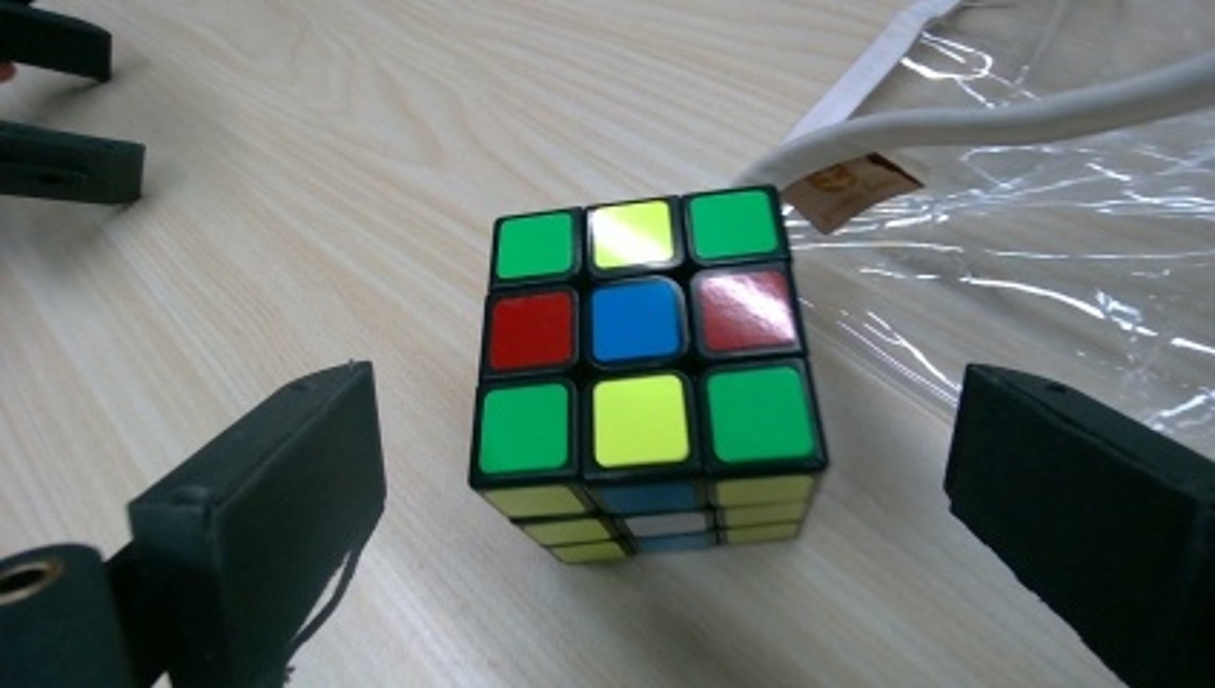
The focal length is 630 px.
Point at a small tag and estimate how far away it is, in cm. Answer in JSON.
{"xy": [855, 184], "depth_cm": 14.8}
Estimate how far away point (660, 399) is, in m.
0.099
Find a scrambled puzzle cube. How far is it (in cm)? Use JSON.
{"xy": [646, 356], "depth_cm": 10.3}
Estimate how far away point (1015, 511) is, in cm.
8.0
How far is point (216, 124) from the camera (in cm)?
25.6
